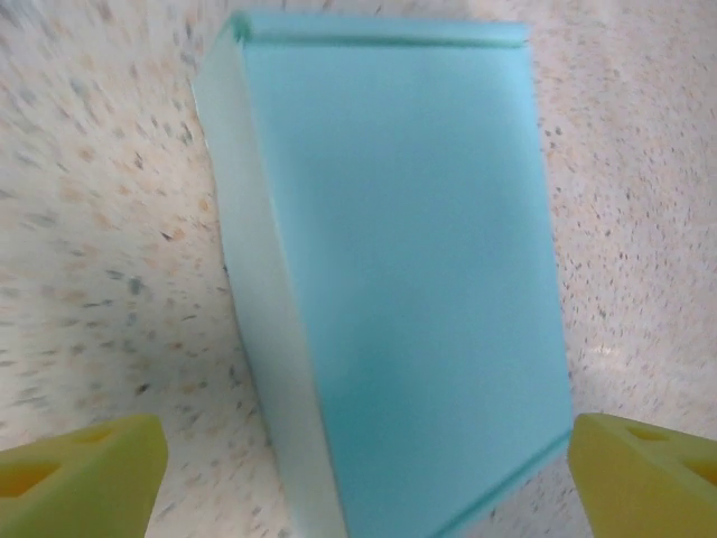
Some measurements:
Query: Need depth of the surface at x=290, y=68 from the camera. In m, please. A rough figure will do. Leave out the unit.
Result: 0.10
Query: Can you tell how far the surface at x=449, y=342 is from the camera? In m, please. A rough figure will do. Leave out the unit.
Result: 0.13
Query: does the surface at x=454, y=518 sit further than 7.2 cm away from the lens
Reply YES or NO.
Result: YES
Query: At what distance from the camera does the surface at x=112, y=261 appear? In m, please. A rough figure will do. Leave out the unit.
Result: 0.12
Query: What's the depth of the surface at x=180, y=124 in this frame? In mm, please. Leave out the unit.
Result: 126
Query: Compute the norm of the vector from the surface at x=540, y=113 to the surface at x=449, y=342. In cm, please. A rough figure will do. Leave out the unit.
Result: 14
